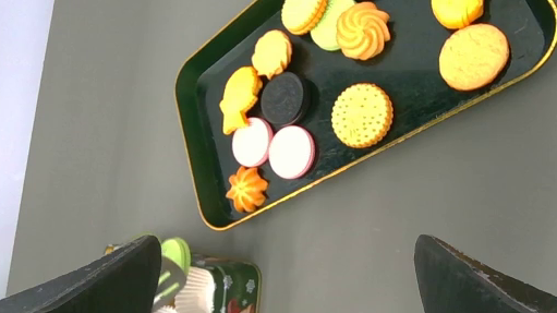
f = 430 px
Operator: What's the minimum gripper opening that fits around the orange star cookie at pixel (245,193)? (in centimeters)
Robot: 3.4 centimeters.
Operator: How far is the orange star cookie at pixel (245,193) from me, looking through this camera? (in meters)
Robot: 0.376 meters.
